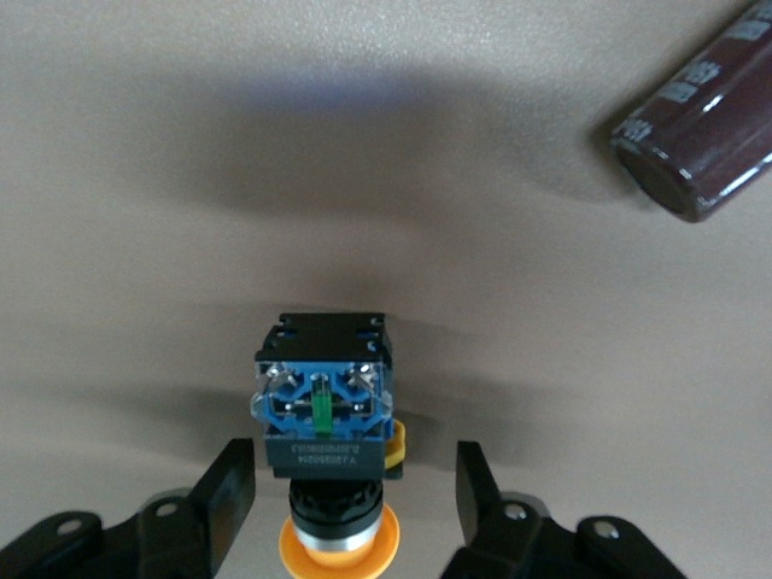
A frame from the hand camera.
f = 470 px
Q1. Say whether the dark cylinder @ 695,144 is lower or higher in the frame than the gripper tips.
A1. higher

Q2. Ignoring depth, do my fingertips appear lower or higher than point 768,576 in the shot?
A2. higher

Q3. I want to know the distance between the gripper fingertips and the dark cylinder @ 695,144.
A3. 13.5 centimeters

